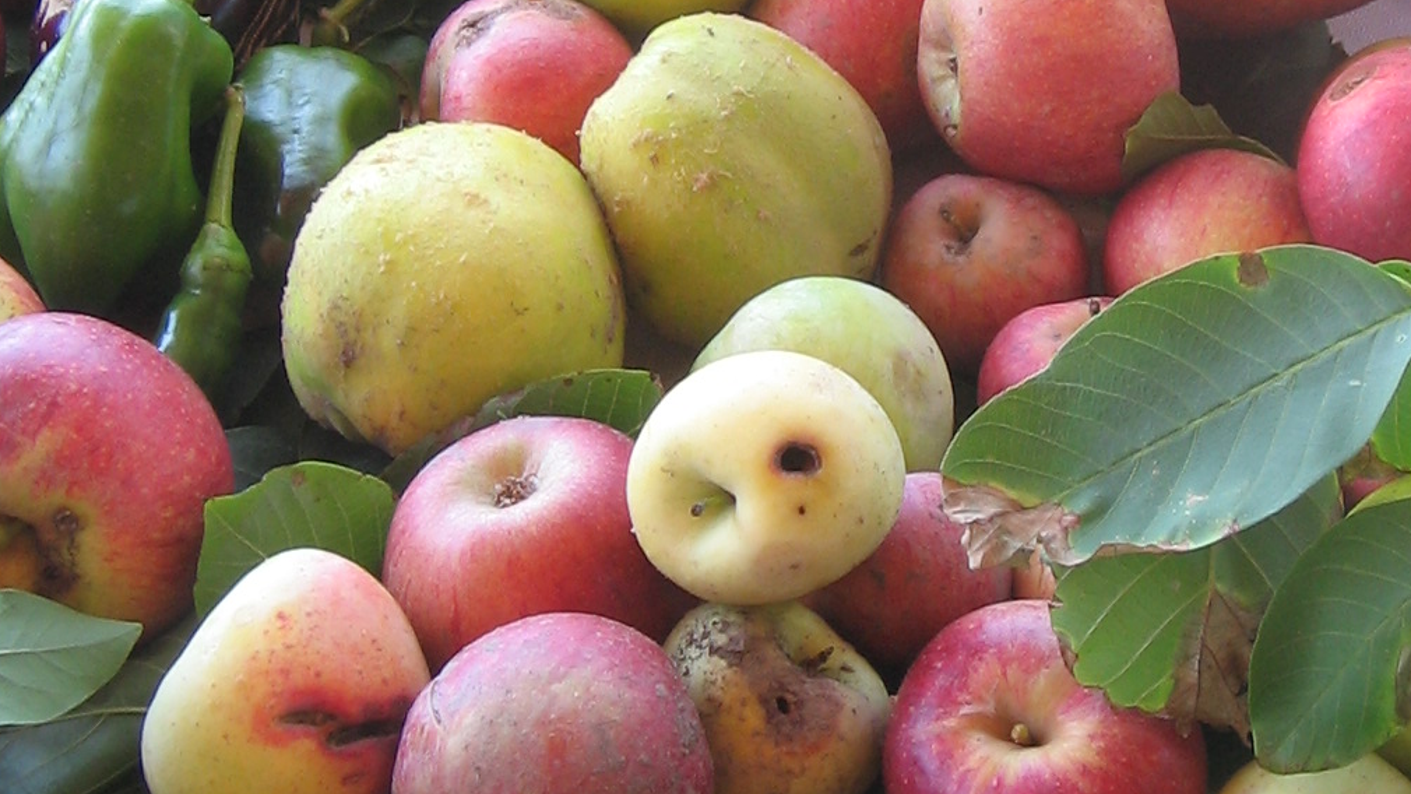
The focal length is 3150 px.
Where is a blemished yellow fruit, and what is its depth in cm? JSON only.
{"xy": [444, 281], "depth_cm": 76.3}
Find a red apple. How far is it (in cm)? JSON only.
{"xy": [52, 470], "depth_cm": 72.5}
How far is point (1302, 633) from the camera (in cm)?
64.4
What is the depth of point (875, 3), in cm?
86.3
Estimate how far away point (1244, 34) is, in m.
0.90
